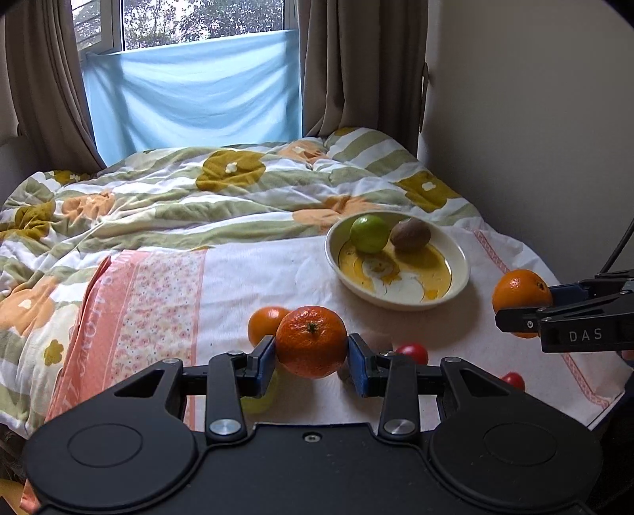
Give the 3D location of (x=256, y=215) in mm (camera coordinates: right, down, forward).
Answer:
(-154, -165, 796)

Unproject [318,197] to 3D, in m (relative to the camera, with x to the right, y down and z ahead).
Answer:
(0.018, -0.235, 0.883)

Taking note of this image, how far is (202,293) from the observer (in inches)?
14.37

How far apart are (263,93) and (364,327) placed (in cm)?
143.7

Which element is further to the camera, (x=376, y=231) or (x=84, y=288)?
(x=84, y=288)

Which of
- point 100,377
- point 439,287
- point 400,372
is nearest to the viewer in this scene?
point 400,372

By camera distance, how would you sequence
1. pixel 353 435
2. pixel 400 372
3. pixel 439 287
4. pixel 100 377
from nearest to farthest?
pixel 353 435, pixel 400 372, pixel 100 377, pixel 439 287

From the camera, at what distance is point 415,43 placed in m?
1.046

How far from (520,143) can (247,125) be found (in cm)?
128.4

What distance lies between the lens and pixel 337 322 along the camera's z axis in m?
0.142

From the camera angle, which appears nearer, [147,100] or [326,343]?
[326,343]

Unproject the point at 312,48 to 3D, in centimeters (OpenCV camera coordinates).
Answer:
(-0.1, -98.5, 100.6)

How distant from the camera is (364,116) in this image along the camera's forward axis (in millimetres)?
1219

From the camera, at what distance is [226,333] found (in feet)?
1.051

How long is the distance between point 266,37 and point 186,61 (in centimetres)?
41.4

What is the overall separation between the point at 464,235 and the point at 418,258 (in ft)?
0.436

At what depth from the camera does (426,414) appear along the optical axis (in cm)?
24.6

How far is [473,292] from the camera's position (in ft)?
1.224

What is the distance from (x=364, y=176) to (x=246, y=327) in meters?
0.763

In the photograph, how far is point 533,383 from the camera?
26.1 centimetres

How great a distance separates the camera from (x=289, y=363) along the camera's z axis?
0.138m

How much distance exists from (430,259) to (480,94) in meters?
0.978

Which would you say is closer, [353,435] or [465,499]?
[465,499]
